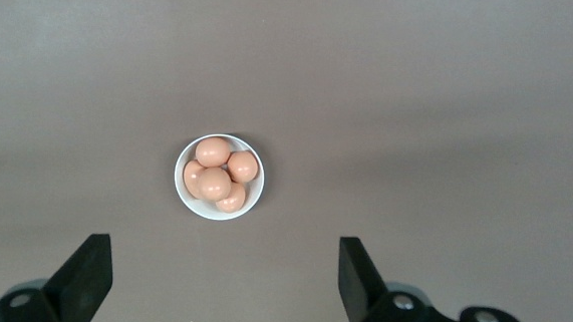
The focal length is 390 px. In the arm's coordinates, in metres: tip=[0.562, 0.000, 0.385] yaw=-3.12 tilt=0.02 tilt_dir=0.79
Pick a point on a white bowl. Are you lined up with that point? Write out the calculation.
White bowl: pixel (204, 208)
Spot straight below the gripper: (247, 111)
Offset right in the picture ≈ -0.060 m
Offset up in the picture ≈ -0.128 m
Picture right, in the arm's axes = (cos(yaw), sin(yaw)) = (cos(-3.12), sin(-3.12)) = (-1.000, -0.022)
Picture up, in the arm's axes = (-sin(yaw), cos(yaw)) = (0.022, -1.000)
Move = offset right × picture right + offset up × picture up = -0.060 × (-1.000, -0.022) + (-0.128) × (0.022, -1.000) = (0.057, 0.129) m
Target = tip + move = (0.562, 0.000) + (0.057, 0.129) = (0.619, 0.129) m
Length of the move = √(0.057² + 0.129²) = 0.141 m
Lined up (within 0.02 m)? 0.141 ≥ 0.02, so no
